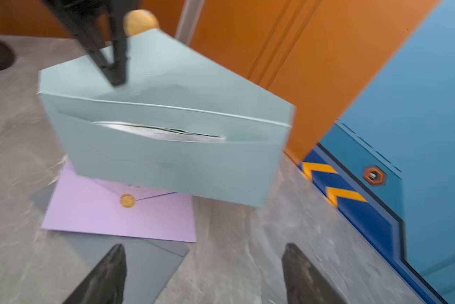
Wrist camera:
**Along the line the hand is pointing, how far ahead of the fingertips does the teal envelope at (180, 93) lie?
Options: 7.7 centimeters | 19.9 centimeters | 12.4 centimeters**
12.4 centimeters

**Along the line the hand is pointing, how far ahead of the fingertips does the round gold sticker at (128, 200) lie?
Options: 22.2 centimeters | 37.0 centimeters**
22.2 centimeters

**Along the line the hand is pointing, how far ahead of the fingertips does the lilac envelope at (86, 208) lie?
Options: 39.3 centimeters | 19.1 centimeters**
19.1 centimeters

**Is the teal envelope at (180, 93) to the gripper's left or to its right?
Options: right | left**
left

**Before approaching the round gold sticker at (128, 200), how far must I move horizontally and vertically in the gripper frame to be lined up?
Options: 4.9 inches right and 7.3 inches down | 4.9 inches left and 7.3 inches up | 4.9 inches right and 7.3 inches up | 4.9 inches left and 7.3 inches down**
4.9 inches left and 7.3 inches down

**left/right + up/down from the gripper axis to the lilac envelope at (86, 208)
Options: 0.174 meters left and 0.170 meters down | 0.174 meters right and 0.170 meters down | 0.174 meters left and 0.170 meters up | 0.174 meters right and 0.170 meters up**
0.174 meters left and 0.170 meters down

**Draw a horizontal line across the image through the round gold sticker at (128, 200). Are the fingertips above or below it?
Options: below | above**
below

